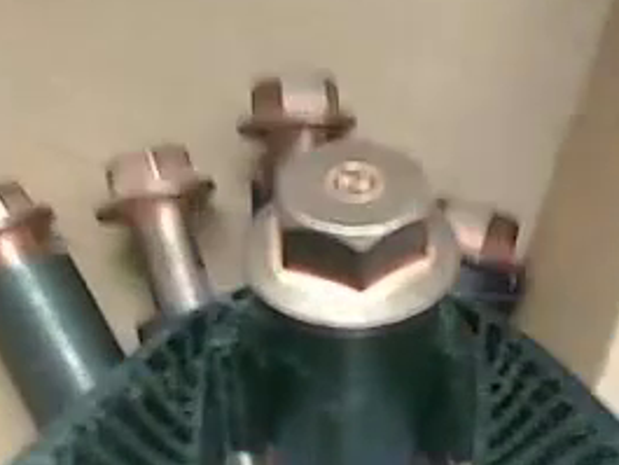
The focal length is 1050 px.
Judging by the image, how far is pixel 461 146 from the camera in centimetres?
19.0

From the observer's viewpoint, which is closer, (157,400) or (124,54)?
(157,400)

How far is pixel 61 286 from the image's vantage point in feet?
0.60

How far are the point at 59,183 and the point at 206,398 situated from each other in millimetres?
103

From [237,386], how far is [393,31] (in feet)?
0.33

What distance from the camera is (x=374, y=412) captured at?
0.11m

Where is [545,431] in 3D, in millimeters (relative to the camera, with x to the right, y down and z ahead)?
(22, 19, 101)

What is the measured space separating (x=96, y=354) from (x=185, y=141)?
0.04 meters

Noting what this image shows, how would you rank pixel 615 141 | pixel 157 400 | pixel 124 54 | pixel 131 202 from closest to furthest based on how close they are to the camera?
pixel 157 400, pixel 615 141, pixel 131 202, pixel 124 54

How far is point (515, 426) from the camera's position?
10.3 centimetres

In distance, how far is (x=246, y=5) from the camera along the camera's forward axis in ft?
0.66

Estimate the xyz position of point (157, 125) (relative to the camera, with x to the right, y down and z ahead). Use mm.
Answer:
(-28, -20, 200)

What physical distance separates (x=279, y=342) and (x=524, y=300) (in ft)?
0.24

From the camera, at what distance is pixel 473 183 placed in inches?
7.44

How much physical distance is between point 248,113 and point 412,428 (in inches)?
3.68

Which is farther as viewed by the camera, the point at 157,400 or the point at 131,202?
the point at 131,202

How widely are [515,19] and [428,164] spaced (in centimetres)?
3.2

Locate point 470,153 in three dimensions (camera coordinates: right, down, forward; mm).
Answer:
(29, -14, 190)

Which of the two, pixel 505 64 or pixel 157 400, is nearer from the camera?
pixel 157 400

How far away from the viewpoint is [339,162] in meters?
0.11

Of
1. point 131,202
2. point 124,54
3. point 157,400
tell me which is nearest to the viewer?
point 157,400

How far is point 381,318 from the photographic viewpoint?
106 millimetres

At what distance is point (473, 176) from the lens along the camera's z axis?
0.621ft
